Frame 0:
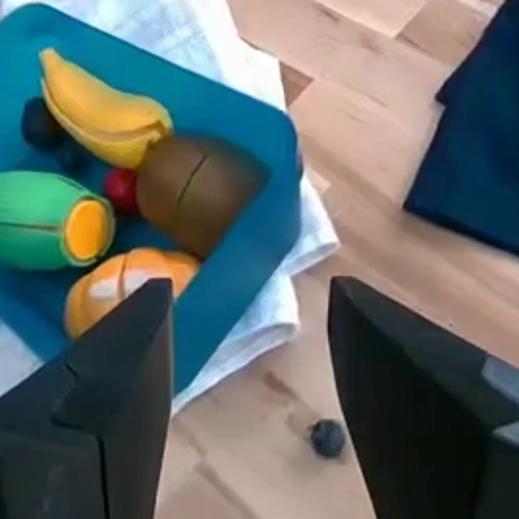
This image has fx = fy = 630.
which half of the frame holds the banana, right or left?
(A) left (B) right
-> (A) left
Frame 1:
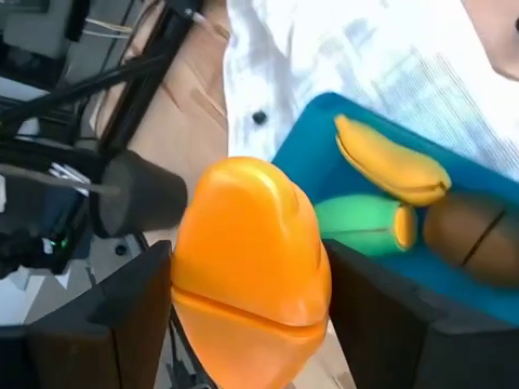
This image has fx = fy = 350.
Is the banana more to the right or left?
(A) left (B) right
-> (B) right
